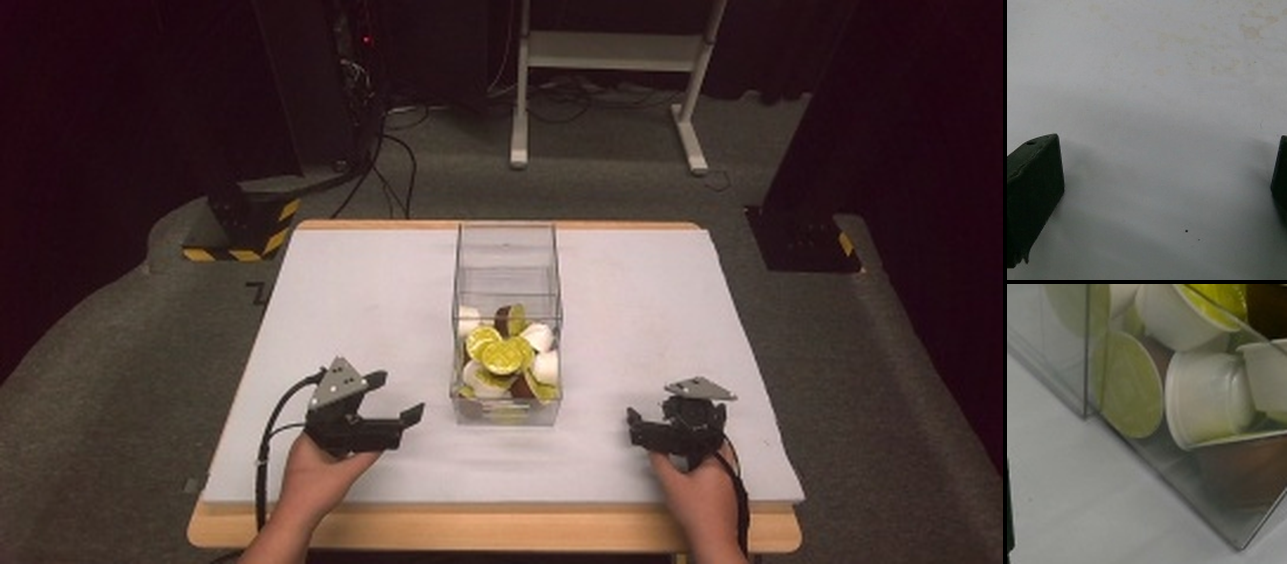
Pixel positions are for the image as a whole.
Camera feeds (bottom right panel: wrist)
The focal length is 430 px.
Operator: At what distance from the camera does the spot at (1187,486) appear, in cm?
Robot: 28.4 centimeters
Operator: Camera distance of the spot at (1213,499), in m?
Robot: 0.273 meters
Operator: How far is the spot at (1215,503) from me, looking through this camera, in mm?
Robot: 273 millimeters
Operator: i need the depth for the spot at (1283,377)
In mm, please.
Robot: 211 millimeters
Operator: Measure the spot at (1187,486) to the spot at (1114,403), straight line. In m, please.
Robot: 0.077 meters
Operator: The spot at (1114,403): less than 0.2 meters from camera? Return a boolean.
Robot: false
